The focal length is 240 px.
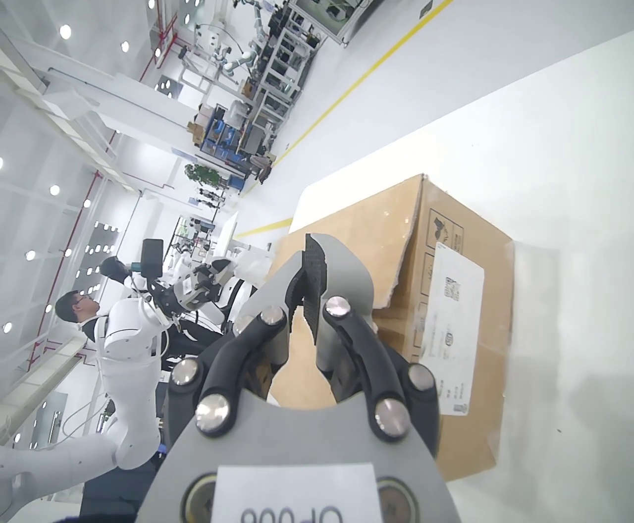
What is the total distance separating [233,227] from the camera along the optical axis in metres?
2.156

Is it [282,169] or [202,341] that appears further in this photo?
[282,169]

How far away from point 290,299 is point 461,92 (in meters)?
1.602

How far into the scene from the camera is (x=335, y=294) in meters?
0.091

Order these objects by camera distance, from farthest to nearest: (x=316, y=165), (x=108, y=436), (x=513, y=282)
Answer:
(x=316, y=165), (x=108, y=436), (x=513, y=282)

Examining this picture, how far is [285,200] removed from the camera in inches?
125.28

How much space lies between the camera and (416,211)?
18.9cm

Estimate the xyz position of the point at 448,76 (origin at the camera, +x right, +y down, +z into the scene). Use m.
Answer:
(0.803, -1.017, 1.301)

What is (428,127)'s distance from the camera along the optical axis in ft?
1.440

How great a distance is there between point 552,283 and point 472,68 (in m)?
1.512

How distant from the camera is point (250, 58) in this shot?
4.258 meters

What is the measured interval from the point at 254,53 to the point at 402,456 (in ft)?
18.706

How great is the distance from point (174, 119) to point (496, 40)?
662.8cm

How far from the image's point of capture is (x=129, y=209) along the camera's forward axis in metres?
6.955

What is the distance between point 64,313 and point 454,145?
2.094 metres

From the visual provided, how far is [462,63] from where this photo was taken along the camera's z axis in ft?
4.031

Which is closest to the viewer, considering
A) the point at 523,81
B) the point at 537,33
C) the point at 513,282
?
the point at 513,282

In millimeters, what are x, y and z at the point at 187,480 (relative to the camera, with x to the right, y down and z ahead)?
(-25, 46, 44)

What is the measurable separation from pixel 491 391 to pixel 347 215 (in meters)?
0.224

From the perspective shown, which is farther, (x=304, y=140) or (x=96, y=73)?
(x=96, y=73)

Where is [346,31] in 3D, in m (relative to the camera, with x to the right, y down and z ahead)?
(0.490, -2.923, 2.992)

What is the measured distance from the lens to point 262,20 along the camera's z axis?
14.513 feet

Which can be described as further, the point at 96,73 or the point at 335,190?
the point at 96,73
